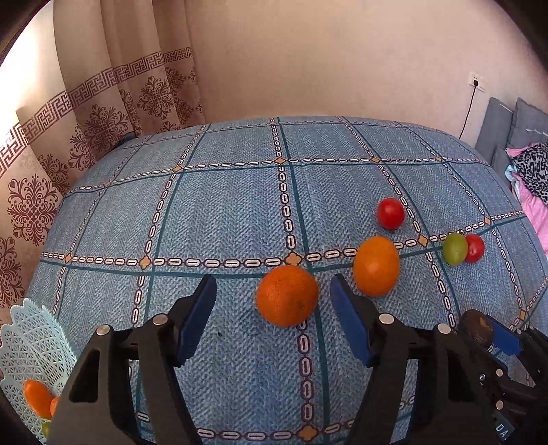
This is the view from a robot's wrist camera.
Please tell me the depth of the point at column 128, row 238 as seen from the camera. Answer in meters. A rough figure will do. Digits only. 0.17
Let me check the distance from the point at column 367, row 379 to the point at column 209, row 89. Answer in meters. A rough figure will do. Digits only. 1.03
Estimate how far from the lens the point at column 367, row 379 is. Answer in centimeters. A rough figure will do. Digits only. 10
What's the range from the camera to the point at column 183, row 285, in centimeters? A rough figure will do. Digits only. 14
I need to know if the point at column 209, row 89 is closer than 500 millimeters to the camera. No
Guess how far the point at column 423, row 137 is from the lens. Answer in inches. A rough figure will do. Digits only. 11
